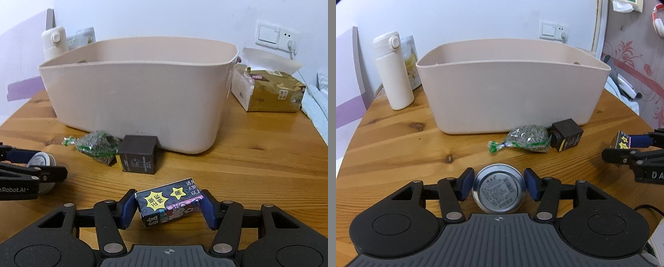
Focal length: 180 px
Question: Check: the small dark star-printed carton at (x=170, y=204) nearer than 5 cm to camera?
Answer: no

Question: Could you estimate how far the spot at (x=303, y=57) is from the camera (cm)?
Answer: approximately 50.7 cm

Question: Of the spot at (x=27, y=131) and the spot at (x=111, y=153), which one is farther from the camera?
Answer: the spot at (x=27, y=131)

